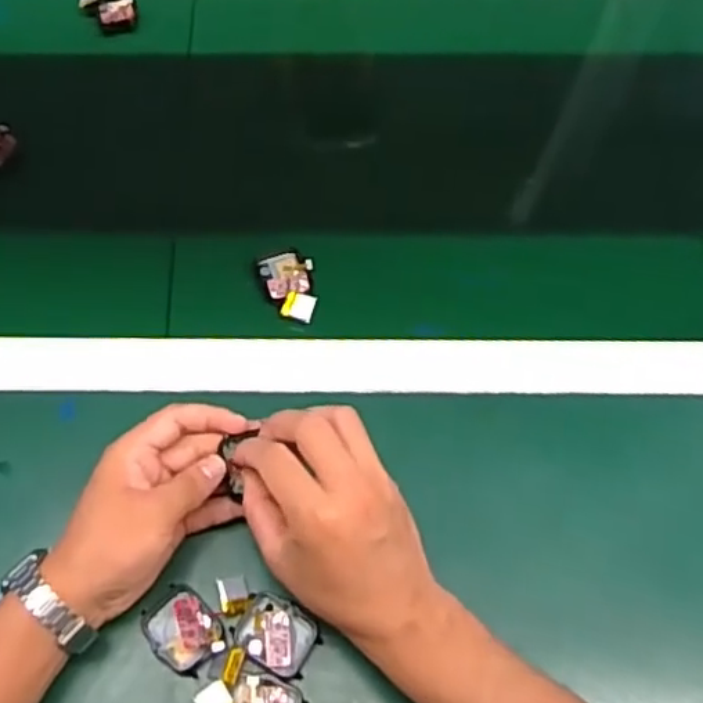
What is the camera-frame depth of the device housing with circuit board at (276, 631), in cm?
46.5
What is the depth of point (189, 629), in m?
0.46
